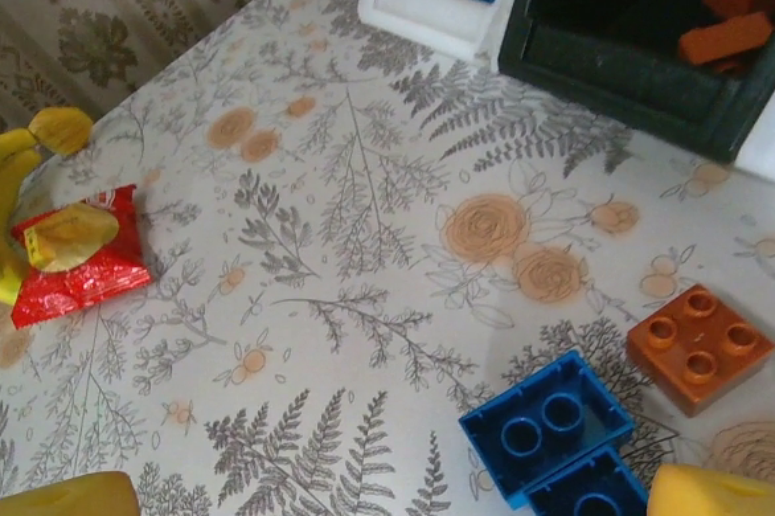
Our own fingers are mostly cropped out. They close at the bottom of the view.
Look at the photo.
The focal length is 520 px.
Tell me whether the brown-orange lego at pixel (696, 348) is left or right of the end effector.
right
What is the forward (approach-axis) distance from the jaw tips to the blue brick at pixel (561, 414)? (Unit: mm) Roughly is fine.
73
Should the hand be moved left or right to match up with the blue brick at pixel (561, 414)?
right
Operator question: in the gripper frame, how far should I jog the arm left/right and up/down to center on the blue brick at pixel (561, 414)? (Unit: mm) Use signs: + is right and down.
(59, 39)
